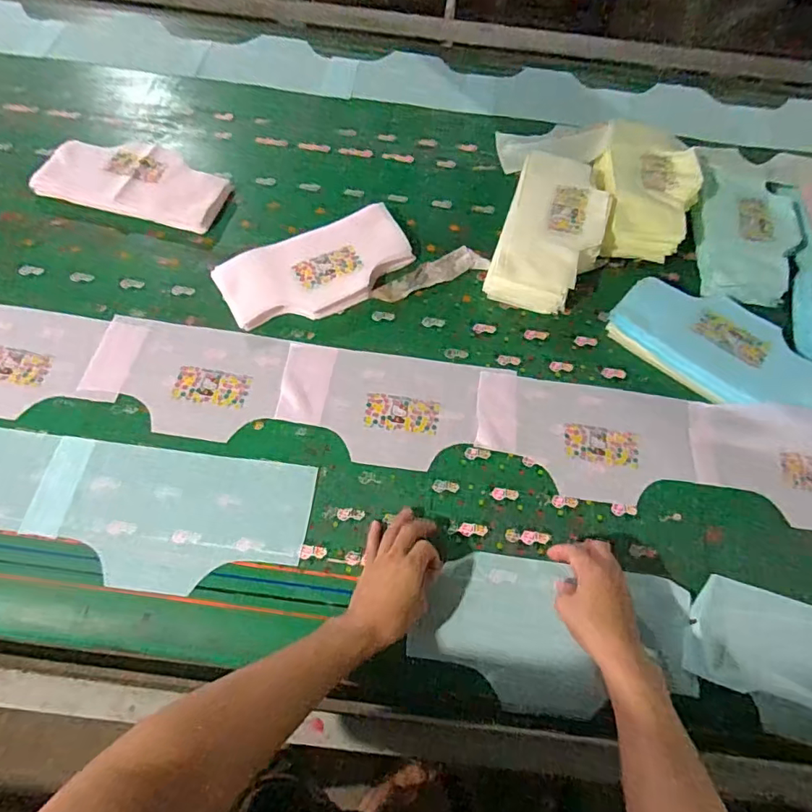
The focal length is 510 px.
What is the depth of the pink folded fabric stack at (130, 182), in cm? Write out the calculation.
Endpoints: (48, 158), (226, 201)
Physical size ≈ 30.2 cm
Apparent size = √((226 - 48)² + (201 - 158)²) = 183 px
Depth = focal length × physical size / apparent size = 510 × 30.2 / 183 = 84.2 cm
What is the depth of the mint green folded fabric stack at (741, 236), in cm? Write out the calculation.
Endpoints: (737, 150), (737, 302)
Physical size ≈ 25.1 cm
Apparent size = 302 - 150 = 152 px
Depth = focal length × physical size / apparent size = 510 × 25.1 / 152 = 84.2 cm
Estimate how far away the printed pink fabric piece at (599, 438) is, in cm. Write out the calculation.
Endpoints: (477, 425), (692, 459)
Physical size ≈ 29.7 cm
Apparent size = √((692 - 477)² + (459 - 425)²) = 218 px
Depth = focal length × physical size / apparent size = 510 × 29.7 / 218 = 69.5 cm
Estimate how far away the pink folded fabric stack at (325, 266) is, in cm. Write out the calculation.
Endpoints: (226, 305), (407, 238)
Physical size ≈ 29.6 cm
Apparent size = √((407 - 226)² + (305 - 238)²) = 193 px
Depth = focal length × physical size / apparent size = 510 × 29.6 / 193 = 78.2 cm
